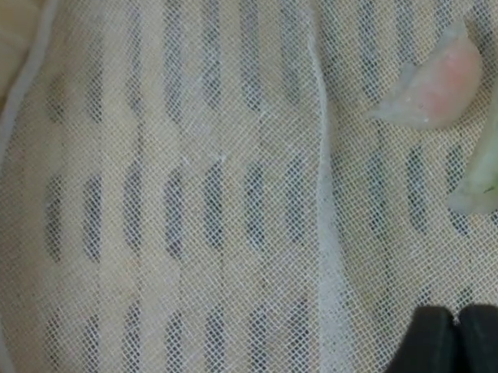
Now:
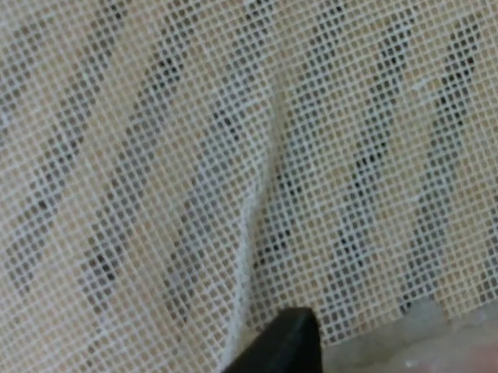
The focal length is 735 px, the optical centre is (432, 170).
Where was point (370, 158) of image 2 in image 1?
[363, 7]
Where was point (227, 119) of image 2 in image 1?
[287, 5]
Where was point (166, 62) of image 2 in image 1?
out of view
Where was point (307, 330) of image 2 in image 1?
on the gripper
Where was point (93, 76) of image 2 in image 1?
[212, 2]
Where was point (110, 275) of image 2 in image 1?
[255, 95]
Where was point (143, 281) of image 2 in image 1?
[272, 93]
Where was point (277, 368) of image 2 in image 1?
on the gripper
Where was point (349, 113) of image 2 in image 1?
out of view
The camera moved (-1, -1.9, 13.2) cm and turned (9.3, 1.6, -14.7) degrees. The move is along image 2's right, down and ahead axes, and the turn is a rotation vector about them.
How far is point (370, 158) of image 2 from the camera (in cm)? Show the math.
Match in image 1: (363, 7)
Lens distortion: small
With the camera's turn undone = (363, 7) rotated by (-9.3, -1.6, 14.7) degrees = (372, 113)
Parallax in y = 113 - 158 = -45 px
Pixels from centre = 113 - 170 = -57 px
Depth = (focal length × move down - pixels from centre × move ahead) / parallax = (735 × (-1.9) - (-57) × 13.2) / (-45) = (-1396.5 - (-752.4)) / (-45) = -644.1 / (-45) = 14.3 cm
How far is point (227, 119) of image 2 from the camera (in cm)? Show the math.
Match in image 1: (287, 5)
Lens distortion: small
With the camera's turn undone = (287, 5) rotated by (-9.3, -1.6, 14.7) degrees = (301, 92)
Parallax in x = 301 - 227 = 74 px
Pixels from centre = 301 - 432 = -131 px
Depth = (focal length × move right - pixels from centre × move ahead) / parallax = (735 × (-1) - (-131) × 13.2) / 74 = (-735 - (-1729.2)) / 74 = 994.2 / 74 = 13.4 cm
